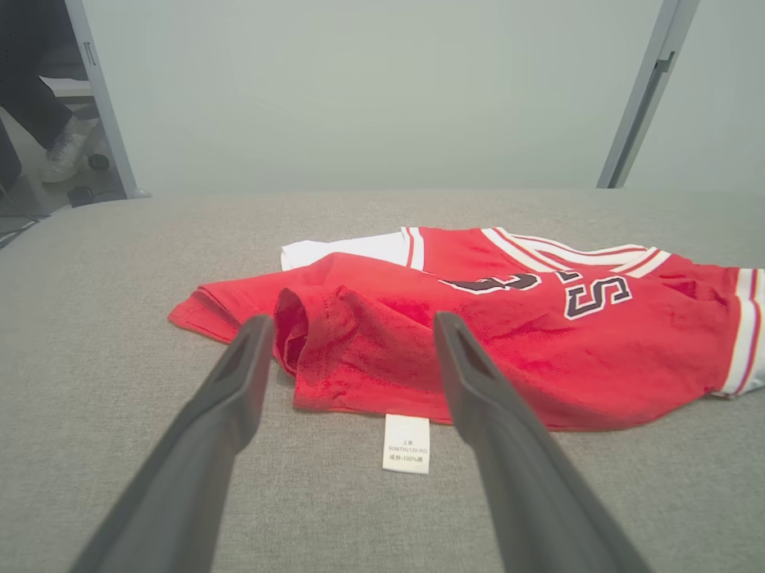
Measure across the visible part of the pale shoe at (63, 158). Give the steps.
True size ≈ 27.0 cm
Endpoints: (55, 183), (77, 118)
Size in the image = √((77 − 55)² + (183 − 118)²) = 69 px
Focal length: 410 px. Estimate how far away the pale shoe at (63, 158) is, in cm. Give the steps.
Depth = focal length × true size / size in the image = 410 × 27.0 / 69 = 160.4 cm
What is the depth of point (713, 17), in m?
0.674
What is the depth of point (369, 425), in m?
0.243
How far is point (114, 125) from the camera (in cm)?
74.7
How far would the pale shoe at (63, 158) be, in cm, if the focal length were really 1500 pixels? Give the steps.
Depth = focal length × true size / size in the image = 1500 × 27.0 / 69 = 587.0 cm
